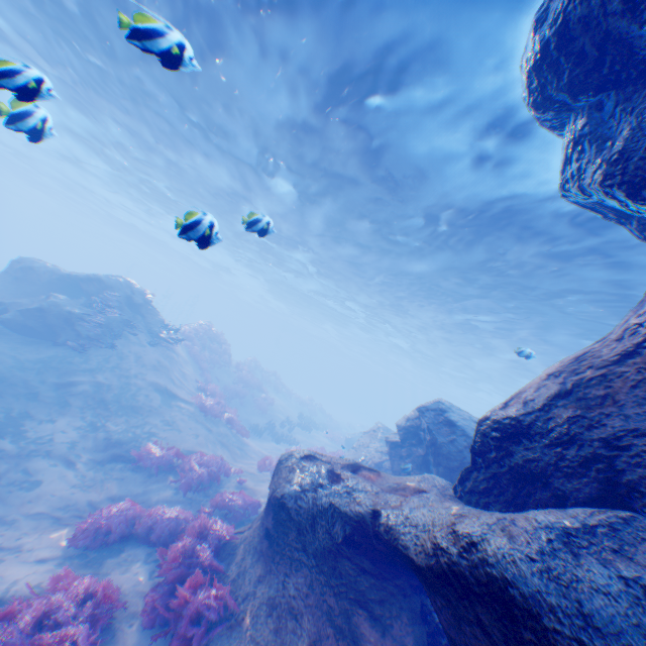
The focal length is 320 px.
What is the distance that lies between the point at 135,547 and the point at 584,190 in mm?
10868

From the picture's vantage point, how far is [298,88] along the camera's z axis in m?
10.9

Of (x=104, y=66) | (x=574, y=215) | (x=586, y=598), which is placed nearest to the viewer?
(x=586, y=598)

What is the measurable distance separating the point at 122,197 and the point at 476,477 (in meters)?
40.4

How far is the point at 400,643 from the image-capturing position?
496 cm

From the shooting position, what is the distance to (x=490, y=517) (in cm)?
364

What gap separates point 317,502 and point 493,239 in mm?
12980

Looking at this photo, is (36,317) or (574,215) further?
(36,317)

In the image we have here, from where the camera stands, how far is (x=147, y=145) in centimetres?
1991

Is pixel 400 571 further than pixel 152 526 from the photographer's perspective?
No

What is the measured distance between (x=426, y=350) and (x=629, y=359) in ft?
122

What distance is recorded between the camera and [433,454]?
9328 mm

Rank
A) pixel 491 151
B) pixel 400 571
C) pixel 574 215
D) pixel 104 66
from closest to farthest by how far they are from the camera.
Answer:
pixel 400 571 → pixel 491 151 → pixel 574 215 → pixel 104 66

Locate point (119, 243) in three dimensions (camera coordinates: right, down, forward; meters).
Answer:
(-46.12, -17.97, 73.25)

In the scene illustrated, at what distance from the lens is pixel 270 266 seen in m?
34.6

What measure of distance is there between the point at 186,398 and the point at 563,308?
63.8 feet

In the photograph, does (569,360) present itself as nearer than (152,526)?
Yes

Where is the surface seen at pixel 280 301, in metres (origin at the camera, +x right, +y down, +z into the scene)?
(-6.94, -3.51, 52.28)

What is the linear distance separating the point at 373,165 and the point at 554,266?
8.86 metres

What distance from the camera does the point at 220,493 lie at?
31.1 ft

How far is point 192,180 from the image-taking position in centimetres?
2189

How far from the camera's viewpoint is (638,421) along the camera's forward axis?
11.4 feet

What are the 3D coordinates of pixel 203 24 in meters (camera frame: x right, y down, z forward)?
(-3.76, -9.36, 10.14)
